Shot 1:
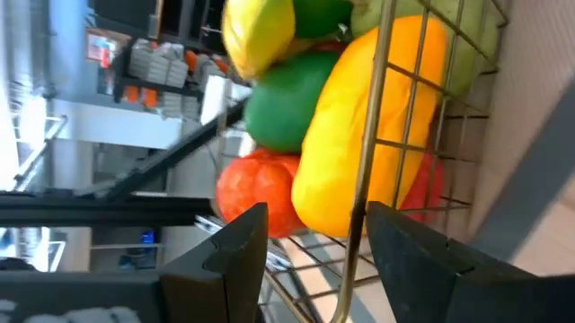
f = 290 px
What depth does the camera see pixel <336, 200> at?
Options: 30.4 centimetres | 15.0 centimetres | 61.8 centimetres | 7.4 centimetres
15.0 centimetres
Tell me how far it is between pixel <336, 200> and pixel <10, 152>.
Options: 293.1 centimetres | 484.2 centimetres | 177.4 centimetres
484.2 centimetres
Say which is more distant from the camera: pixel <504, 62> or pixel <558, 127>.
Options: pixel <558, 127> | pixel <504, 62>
pixel <504, 62>
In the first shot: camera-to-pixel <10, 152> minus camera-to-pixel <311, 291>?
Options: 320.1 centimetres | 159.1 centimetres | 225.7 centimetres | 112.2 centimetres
320.1 centimetres
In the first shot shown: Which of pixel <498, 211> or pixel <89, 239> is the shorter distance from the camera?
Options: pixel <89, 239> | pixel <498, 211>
pixel <498, 211>
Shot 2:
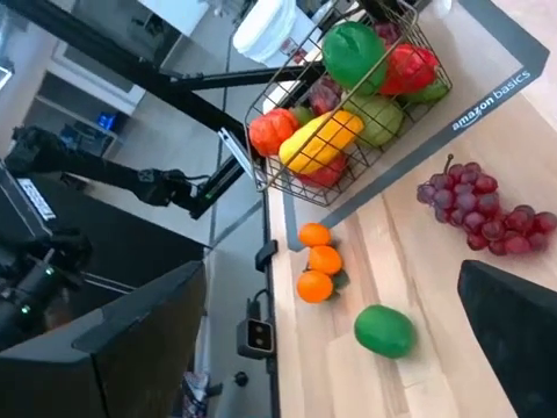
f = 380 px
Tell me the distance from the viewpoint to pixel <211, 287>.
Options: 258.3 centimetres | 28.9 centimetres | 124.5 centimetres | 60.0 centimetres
258.3 centimetres
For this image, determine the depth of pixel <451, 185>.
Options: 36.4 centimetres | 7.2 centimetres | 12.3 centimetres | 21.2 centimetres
36.4 centimetres
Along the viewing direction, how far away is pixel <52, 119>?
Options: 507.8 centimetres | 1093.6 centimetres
507.8 centimetres
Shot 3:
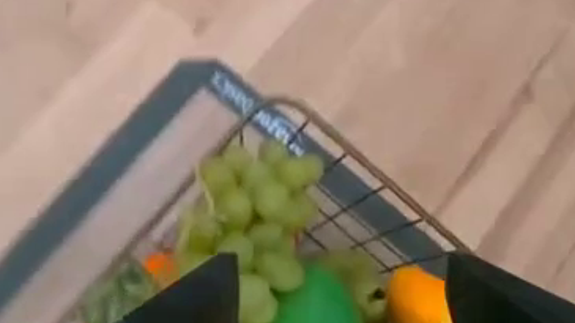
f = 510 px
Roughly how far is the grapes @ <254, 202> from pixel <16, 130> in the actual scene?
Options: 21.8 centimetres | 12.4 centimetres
21.8 centimetres
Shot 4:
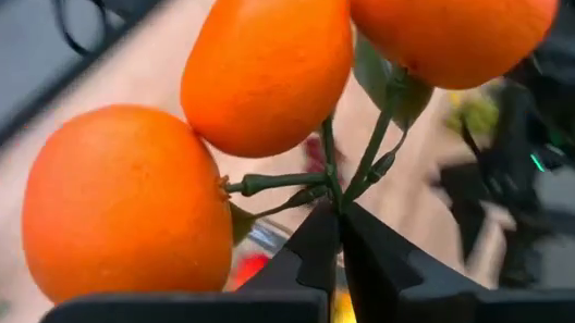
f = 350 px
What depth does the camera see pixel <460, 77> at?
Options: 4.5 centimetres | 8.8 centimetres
8.8 centimetres
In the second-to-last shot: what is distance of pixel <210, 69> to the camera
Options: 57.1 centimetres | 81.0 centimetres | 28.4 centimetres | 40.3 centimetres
40.3 centimetres
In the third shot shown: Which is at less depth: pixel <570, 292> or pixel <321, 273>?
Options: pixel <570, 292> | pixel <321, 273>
pixel <321, 273>
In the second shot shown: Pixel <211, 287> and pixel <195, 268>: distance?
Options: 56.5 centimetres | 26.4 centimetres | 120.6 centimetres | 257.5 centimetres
257.5 centimetres
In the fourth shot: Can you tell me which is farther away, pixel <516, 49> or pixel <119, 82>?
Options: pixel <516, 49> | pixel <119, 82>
pixel <119, 82>
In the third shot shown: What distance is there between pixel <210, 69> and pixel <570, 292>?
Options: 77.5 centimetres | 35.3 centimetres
35.3 centimetres
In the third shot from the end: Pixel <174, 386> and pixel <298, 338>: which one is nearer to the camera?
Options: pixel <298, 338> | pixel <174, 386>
pixel <174, 386>
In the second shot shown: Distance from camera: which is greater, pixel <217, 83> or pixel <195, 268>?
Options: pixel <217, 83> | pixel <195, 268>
pixel <217, 83>
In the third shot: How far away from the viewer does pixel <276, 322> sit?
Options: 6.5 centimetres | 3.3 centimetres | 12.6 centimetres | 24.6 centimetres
24.6 centimetres
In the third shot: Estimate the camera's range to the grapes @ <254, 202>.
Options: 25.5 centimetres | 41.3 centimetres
25.5 centimetres
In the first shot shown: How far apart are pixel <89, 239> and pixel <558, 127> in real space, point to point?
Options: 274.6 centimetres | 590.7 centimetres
590.7 centimetres
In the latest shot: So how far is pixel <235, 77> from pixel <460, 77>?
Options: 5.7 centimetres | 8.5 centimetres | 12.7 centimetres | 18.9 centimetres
5.7 centimetres
